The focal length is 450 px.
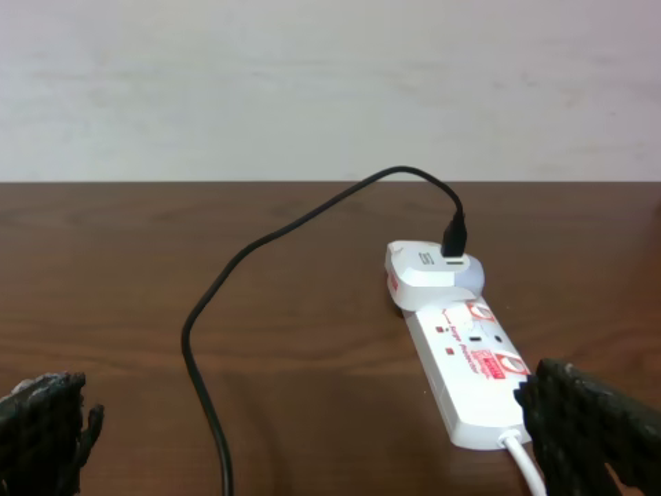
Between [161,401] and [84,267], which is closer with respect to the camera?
[161,401]

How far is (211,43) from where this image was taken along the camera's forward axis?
519 millimetres

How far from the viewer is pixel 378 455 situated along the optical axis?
27.1cm

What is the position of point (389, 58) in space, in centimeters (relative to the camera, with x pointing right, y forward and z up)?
(7.0, 54.9, 23.0)

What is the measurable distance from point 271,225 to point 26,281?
0.824 feet

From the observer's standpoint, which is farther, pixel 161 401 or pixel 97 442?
pixel 161 401

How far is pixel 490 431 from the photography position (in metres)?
0.27

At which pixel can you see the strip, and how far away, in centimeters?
[477,365], 30.6 centimeters

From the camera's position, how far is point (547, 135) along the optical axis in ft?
2.03

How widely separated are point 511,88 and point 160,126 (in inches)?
17.76

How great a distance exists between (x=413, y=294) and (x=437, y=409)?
0.277 feet

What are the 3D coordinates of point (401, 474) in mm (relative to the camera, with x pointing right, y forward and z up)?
(40, 261, -131)

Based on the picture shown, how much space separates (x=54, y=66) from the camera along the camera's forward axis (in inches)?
20.15

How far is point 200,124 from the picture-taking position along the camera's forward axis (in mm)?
566

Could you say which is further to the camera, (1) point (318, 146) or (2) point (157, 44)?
(1) point (318, 146)

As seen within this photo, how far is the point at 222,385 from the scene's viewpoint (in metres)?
0.31

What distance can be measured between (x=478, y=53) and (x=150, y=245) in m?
0.45

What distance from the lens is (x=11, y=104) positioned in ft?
1.73
